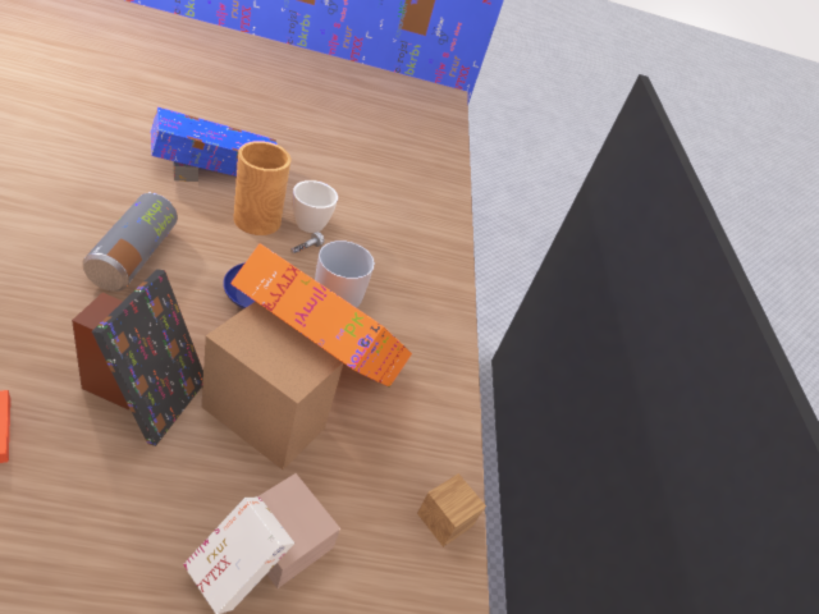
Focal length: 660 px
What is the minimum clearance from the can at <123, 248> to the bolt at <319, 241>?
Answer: 0.144 m.
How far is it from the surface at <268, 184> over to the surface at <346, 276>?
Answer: 0.152 m.
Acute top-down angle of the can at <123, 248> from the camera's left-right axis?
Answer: 79°.
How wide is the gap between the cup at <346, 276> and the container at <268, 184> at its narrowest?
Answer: 0.101 m.
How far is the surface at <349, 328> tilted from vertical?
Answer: 49°.
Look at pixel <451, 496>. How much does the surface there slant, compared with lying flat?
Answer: 0°.
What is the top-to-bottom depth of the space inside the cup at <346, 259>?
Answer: 0.056 m.
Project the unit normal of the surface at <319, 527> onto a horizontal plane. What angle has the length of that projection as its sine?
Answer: 0°.
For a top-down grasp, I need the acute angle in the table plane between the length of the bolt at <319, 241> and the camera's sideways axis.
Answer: 49°.
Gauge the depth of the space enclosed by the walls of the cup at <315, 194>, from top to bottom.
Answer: 0.047 m.
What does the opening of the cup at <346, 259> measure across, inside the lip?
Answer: 0.065 m.
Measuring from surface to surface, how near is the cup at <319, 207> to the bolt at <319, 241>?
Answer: 0.010 m.
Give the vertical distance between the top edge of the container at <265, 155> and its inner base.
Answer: 0.101 m.
